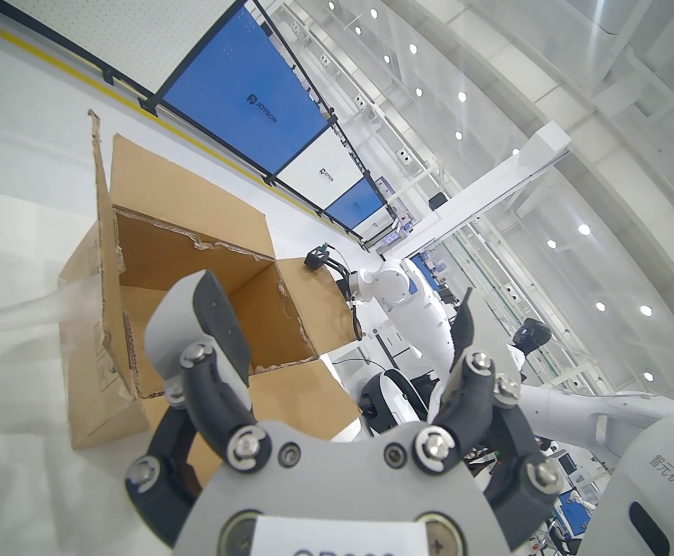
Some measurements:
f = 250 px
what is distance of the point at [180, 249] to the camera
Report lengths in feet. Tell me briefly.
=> Maybe 1.3 ft.
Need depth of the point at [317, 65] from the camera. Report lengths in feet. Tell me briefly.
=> Approximately 20.3 ft.
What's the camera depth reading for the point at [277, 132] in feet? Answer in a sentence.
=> It's about 9.0 ft away.
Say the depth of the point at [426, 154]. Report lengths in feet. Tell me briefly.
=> 24.4 ft.
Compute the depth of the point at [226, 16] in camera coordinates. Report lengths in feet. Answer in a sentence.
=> The depth is 5.4 ft.
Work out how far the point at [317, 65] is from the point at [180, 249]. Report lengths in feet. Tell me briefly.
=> Roughly 26.1 ft.
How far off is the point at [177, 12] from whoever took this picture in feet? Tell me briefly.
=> Roughly 4.9 ft.
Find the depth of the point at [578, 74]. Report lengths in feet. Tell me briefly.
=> Maybe 15.5 ft.
